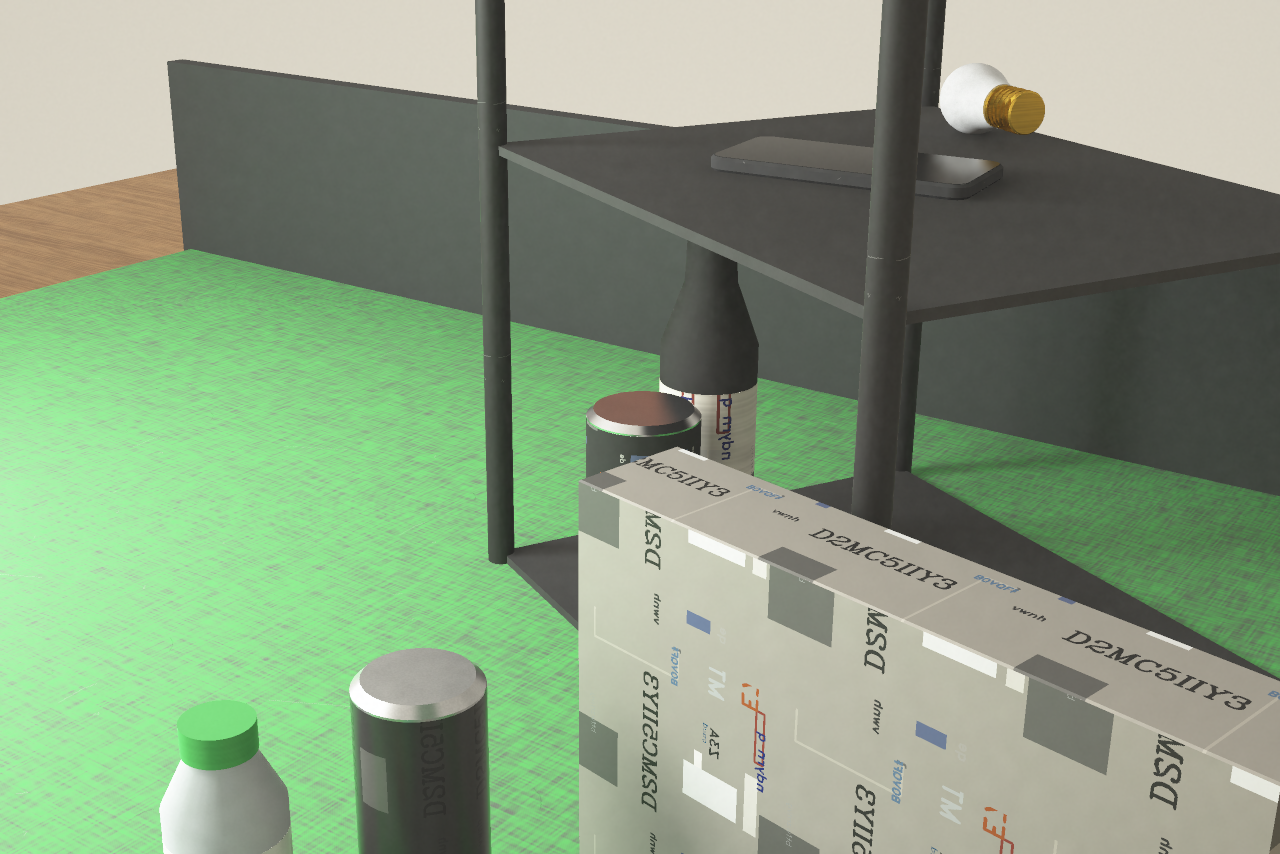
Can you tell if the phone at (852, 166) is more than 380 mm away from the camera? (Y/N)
Y.
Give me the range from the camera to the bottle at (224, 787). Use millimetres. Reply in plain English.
628 mm from the camera.
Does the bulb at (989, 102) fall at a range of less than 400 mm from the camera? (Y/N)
N.
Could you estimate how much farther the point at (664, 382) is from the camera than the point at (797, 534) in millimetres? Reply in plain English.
The point at (664, 382) is 379 mm farther back.
